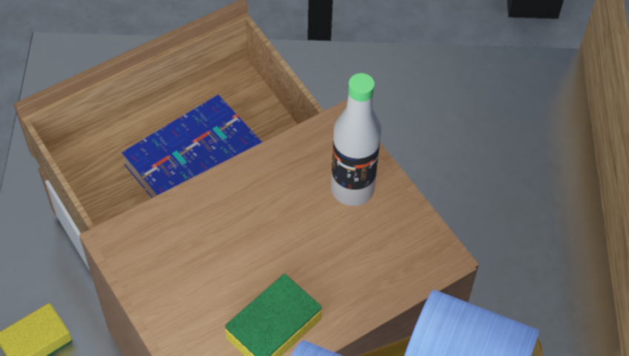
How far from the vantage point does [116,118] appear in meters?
1.779

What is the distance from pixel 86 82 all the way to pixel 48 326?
372 mm

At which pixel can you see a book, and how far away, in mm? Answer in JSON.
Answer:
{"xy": [188, 147], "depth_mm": 1722}

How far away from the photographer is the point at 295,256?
1505 mm

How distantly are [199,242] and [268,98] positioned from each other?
37.7 cm

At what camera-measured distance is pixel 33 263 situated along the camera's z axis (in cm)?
182.6

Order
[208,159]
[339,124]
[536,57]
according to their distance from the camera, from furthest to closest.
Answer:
1. [536,57]
2. [208,159]
3. [339,124]

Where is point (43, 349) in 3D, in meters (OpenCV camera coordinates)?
(-0.405, 0.257, 1.714)

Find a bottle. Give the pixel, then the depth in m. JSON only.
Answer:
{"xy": [356, 145], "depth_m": 1.431}

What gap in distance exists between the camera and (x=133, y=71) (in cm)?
171.7

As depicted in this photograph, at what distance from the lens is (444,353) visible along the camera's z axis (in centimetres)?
113.5

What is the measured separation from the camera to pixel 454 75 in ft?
6.716

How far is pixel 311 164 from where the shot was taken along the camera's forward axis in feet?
5.197

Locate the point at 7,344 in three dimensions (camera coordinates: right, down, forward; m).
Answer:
(-0.459, 0.248, 1.710)

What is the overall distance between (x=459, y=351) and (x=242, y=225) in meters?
0.474

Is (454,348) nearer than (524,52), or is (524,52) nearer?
(454,348)

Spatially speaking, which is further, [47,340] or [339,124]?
[47,340]

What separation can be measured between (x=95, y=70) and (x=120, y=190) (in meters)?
0.184

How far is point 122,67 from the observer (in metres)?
1.710
